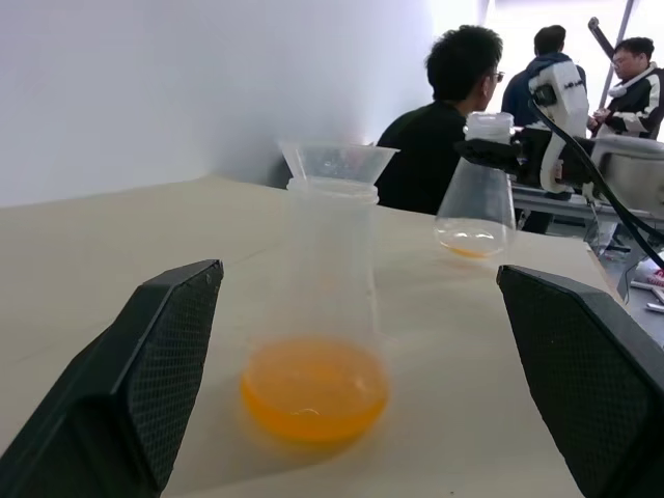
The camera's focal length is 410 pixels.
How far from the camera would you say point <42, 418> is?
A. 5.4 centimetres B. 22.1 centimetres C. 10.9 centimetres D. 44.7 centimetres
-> A
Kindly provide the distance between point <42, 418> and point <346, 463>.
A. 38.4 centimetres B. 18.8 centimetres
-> B
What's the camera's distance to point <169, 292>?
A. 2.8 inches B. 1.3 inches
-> A
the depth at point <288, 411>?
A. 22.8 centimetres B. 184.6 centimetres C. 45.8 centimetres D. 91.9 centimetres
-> A
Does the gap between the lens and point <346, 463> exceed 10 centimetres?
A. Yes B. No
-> A
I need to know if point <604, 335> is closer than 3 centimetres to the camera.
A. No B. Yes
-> A
